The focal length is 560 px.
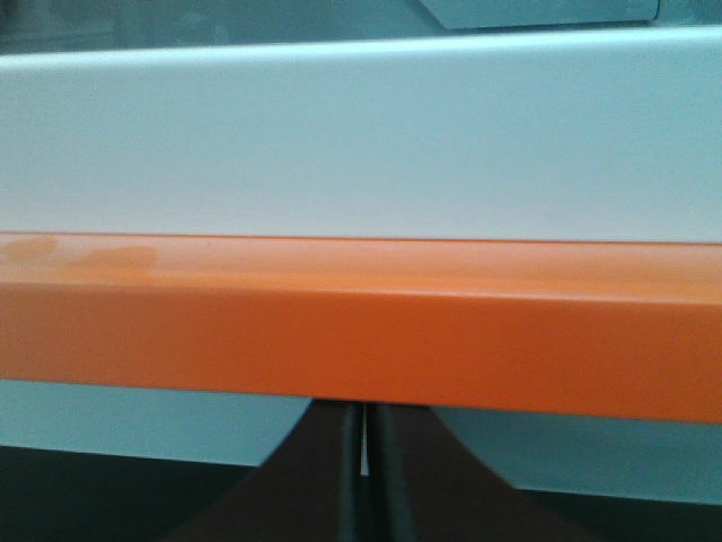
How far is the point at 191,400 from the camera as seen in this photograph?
0.641ft

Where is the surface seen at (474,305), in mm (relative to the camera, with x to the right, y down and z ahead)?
(18, 8, 88)

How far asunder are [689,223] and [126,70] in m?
0.11

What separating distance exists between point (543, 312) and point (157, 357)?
0.07 metres

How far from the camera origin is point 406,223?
11.6cm

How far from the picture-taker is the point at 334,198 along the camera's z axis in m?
0.12

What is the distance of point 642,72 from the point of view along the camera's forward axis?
0.10 meters

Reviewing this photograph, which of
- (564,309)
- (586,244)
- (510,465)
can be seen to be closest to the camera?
(564,309)

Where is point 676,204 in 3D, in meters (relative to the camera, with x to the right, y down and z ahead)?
(0.059, -0.009, 0.106)

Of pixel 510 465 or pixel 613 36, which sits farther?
pixel 510 465

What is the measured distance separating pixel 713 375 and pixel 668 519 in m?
0.12

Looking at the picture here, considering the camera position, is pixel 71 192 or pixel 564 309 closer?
pixel 564 309

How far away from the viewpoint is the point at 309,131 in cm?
11.1

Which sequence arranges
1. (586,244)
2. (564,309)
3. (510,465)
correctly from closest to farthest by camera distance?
1. (564,309)
2. (586,244)
3. (510,465)

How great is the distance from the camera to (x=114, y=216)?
126mm

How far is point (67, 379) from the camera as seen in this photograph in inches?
4.09

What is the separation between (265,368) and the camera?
0.316 ft

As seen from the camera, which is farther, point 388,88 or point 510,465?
point 510,465

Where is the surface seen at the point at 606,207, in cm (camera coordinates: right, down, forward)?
(4.7, -0.9, 10.8)

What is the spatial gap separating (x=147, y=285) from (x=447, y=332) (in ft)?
0.17

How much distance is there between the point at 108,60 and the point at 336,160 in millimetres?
50

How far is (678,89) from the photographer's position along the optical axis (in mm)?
98
